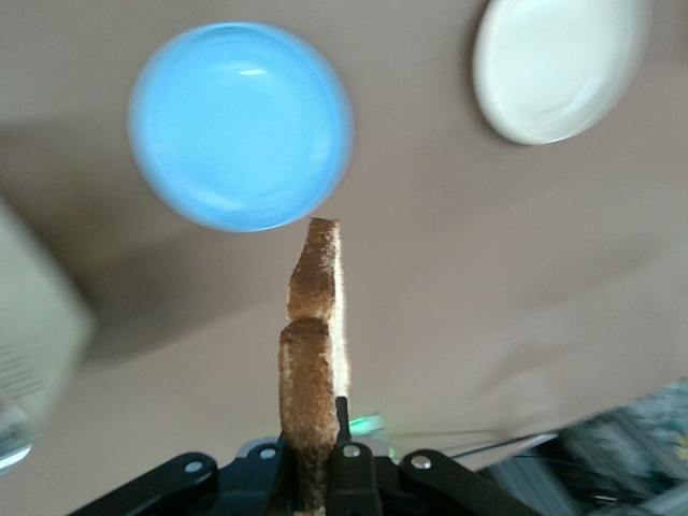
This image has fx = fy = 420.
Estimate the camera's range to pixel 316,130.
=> 437 mm
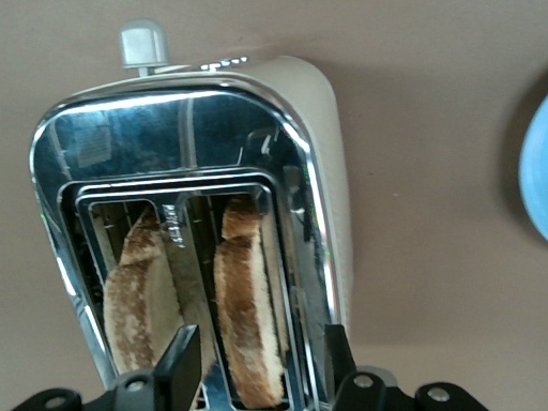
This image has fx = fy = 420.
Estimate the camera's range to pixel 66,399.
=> 111 mm
